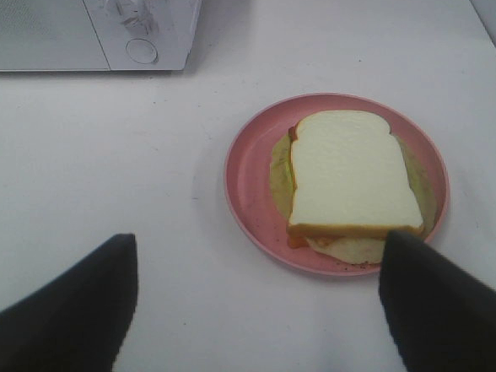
Q1. For the next grasp on the button at x=142, y=51, shift left or shift right? Use a full sentence.
A1. To reach the button at x=142, y=51, the hand has to go left.

Q2. In the end effector's frame, what's the up/down move from the current aim to the button at x=142, y=51? Use a full sentence.
A2. In the gripper's frame, the button at x=142, y=51 sits relative to its pointing line, up or down, at 7 millimeters up.

Q3. From the tips of the fingers, how far forward along the approach axis is the pink plate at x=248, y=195? Use a full sentence.
A3. The along-axis distance from the fingertips to the pink plate works out to 272 millimeters.

Q4. How far in front of the end effector tip, along its axis, is the button at x=142, y=51? Use a full sentence.
A4. Depth-wise, along the approach, the button at x=142, y=51 lies in front of the fingers by 413 millimeters.

Q5. Compute the lateral displacement of the pink plate from the center of the fingertips. Use a full sentence.
A5. Relative to the jaws, the side-to-side position of the pink plate is 5 millimeters left.

